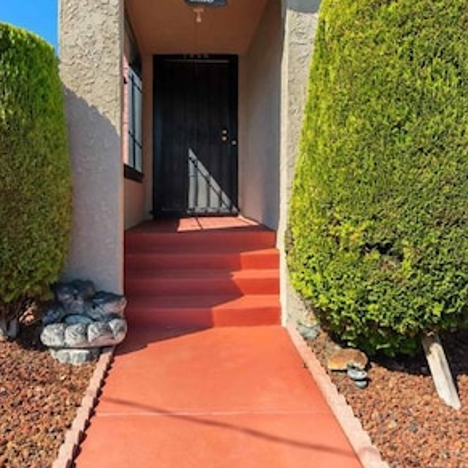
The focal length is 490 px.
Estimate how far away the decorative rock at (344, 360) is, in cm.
372.5
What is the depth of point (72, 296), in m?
4.25
